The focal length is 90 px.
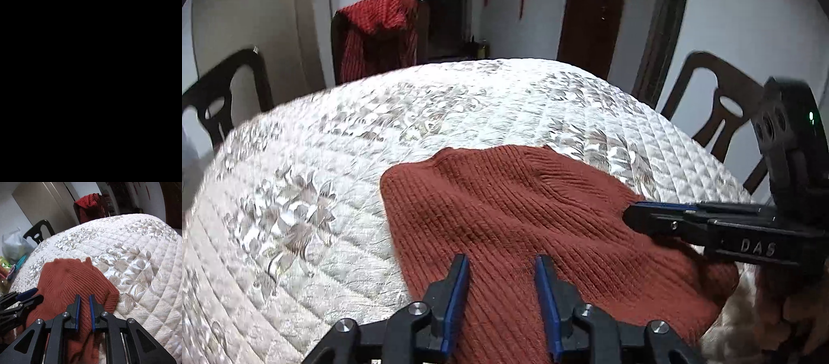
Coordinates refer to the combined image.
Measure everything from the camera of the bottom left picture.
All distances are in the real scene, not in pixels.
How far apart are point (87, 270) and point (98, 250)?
0.340 feet

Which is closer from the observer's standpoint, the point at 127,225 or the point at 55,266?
the point at 55,266

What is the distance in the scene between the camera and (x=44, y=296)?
5.65 inches

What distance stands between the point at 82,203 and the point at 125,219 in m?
0.661

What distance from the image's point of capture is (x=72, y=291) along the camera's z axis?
126mm

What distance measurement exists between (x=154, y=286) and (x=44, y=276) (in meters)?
0.230

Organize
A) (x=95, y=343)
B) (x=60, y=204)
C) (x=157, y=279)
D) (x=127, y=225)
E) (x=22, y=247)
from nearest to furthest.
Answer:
(x=95, y=343)
(x=157, y=279)
(x=127, y=225)
(x=22, y=247)
(x=60, y=204)

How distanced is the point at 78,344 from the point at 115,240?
25.5 centimetres

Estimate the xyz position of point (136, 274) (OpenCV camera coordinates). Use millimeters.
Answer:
(85, 2, 145)

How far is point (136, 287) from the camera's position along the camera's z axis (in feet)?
0.429

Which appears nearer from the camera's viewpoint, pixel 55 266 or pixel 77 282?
pixel 77 282

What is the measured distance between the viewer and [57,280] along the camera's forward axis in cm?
15.6

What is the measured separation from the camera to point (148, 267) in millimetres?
143

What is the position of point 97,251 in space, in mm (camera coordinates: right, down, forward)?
(18, -58, 229)

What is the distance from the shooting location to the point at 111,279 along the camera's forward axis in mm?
159

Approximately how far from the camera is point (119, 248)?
0.678 ft

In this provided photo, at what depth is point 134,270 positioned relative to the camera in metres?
0.152

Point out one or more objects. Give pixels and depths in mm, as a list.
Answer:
- plastic bag [14,245]: 550 mm
